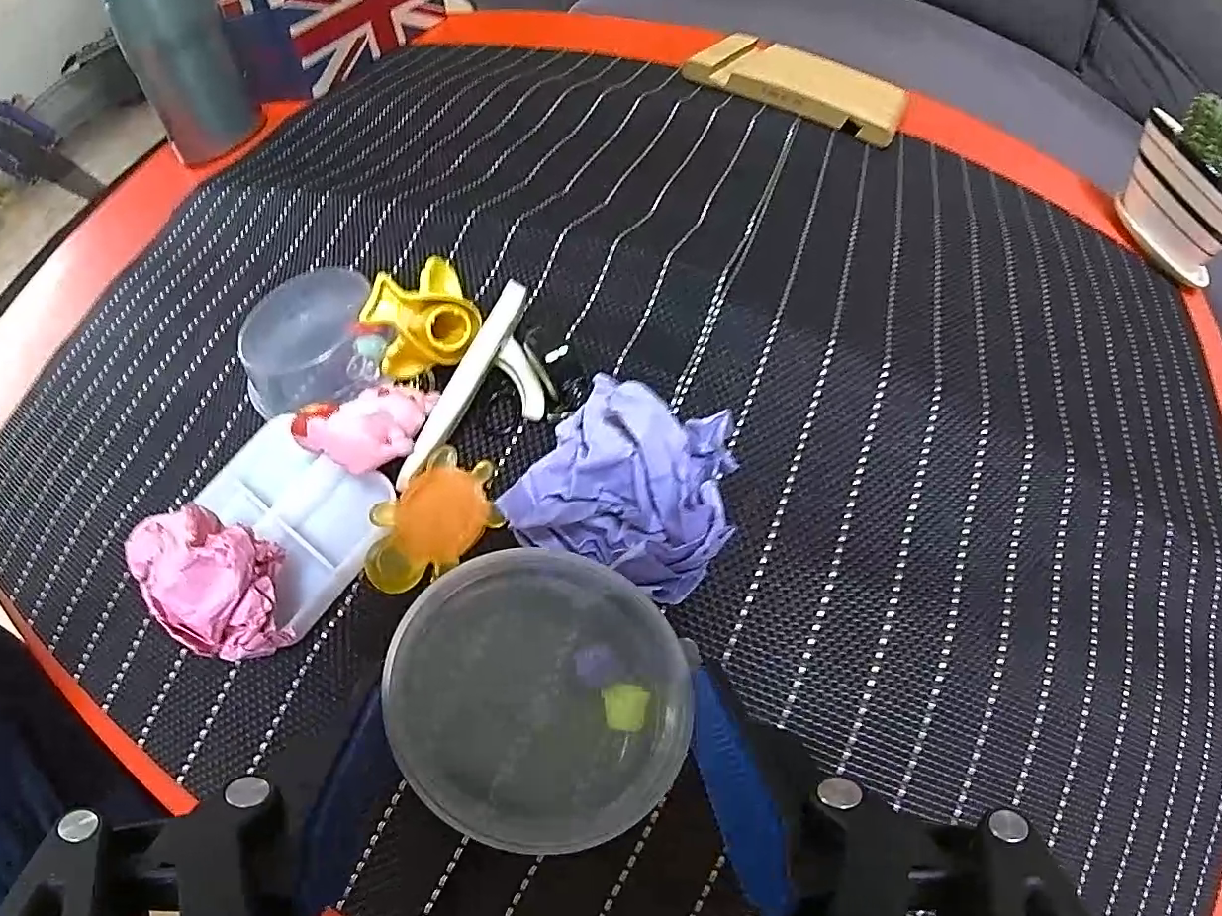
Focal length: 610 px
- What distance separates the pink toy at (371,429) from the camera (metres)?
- 0.159m or so.
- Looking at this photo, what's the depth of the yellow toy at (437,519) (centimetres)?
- Approximately 15.9cm.
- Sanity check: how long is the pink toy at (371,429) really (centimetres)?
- I'd guess 3.7cm.
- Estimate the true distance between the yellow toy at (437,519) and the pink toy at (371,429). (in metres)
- 0.030m
